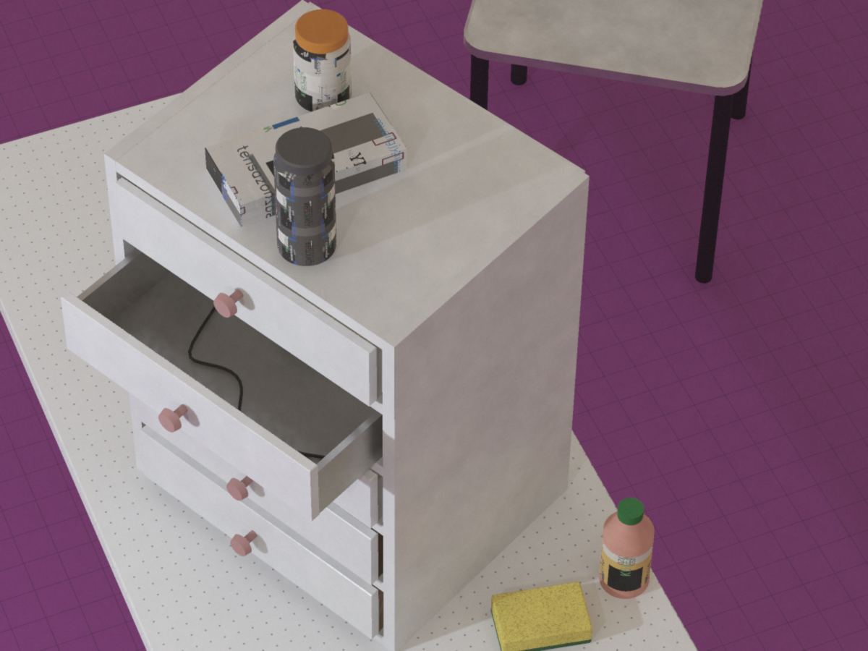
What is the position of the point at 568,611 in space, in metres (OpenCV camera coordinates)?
(0.154, 0.329, 3.544)

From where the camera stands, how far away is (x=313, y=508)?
3229 millimetres

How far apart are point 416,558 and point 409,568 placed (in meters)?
0.013

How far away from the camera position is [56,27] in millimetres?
5378

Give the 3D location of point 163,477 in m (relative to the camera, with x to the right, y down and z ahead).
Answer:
(-0.321, 0.181, 3.651)

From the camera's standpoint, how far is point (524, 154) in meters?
3.301

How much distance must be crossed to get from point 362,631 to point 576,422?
52.43 inches

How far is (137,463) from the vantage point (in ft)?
12.148

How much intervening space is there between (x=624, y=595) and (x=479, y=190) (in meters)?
0.586

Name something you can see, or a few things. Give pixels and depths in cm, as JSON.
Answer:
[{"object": "jar", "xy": [304, 197], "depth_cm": 310.6}, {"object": "sponge", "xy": [542, 618], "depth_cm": 353.8}]

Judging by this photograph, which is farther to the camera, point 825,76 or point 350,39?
point 825,76

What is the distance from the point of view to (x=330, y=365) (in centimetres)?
321.1

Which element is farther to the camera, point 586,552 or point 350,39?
point 586,552

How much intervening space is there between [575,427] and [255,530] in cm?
131.8

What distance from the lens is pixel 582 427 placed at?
15.779 ft

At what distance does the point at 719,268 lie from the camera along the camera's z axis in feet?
16.495

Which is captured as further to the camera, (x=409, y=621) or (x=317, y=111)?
(x=409, y=621)

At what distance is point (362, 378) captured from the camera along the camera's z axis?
3182 millimetres
